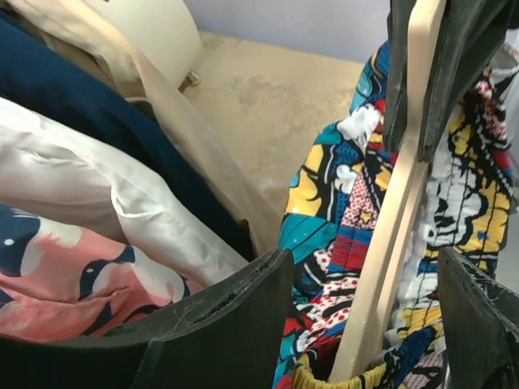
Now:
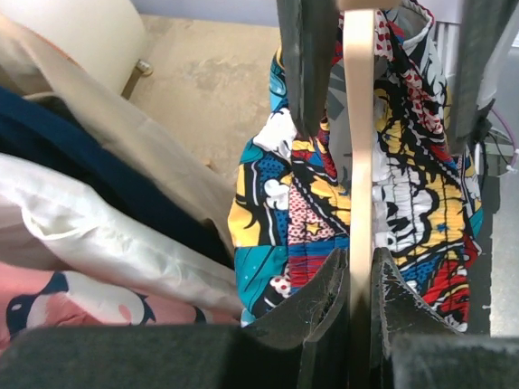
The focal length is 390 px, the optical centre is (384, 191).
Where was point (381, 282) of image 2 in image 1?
on the gripper
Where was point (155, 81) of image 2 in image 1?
[201, 92]
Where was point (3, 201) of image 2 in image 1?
[101, 181]
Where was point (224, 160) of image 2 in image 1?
[254, 170]
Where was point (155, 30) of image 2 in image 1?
[207, 45]
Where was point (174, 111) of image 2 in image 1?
[214, 120]
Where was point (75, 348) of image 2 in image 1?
on the gripper
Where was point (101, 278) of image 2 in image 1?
[153, 257]
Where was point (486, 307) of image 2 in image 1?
hidden
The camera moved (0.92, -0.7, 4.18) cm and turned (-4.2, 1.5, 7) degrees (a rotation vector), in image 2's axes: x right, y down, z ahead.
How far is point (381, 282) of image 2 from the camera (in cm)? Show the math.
Same point in image 1: it moves with the camera, so can't triangulate
Estimated depth ~ 10.4 cm
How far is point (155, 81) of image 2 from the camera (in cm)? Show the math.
Same point in image 1: (201, 92)
Lens distortion: small
Without the rotation = (201, 92) rotated by (4.2, -1.5, -7) degrees = (172, 84)
Shift in x = 172 - 155 = 17 px
Pixels from centre = 172 - 384 = -212 px
Depth = (focal length * move right - pixels from centre * move ahead) / shift = (390 * 0.92 - (-212) * 4.18) / 17 = (358.8 - (-886.16)) / 17 = 1244.96 / 17 = 73.2 cm
